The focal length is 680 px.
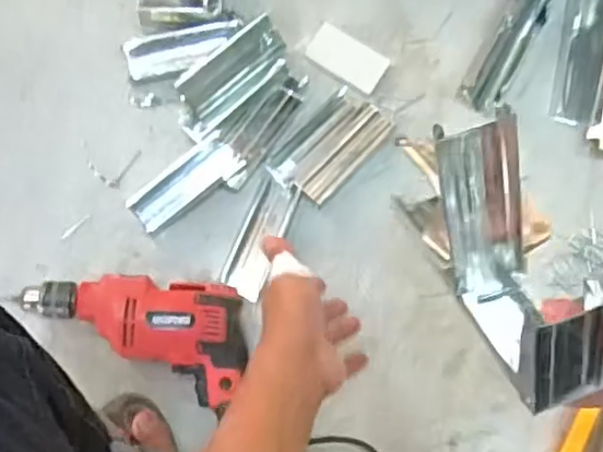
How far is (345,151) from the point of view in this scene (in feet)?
2.634

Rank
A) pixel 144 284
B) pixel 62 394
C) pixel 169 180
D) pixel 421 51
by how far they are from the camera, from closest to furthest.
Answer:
1. pixel 62 394
2. pixel 144 284
3. pixel 169 180
4. pixel 421 51

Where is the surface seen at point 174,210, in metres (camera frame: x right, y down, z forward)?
(-0.144, -0.018, 0.756)

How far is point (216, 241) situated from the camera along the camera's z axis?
2.477ft

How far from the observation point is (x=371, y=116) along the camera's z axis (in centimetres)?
81.2

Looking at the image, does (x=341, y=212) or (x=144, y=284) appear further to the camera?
(x=341, y=212)

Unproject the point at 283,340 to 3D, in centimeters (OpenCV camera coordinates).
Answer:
(-1.2, 7.5, 44.3)

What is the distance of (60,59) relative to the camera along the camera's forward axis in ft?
2.583

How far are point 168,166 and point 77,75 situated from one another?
158 mm

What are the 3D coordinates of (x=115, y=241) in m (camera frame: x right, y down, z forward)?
(-0.210, 0.018, 0.748)

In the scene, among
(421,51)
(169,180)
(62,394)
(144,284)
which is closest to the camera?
(62,394)

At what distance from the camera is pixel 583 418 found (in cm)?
73.4

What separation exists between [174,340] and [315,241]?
0.203 metres

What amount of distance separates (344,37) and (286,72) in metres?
0.092

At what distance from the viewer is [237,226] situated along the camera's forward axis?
0.764 metres

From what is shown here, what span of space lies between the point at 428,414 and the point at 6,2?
27.19 inches

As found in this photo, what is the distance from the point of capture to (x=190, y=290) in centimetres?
69.6

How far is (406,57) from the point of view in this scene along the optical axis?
0.852 meters

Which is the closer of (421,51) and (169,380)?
(169,380)

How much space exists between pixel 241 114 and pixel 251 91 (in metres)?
0.029

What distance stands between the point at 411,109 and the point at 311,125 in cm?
12.5

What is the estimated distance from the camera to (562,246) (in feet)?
2.612

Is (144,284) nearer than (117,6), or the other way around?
(144,284)
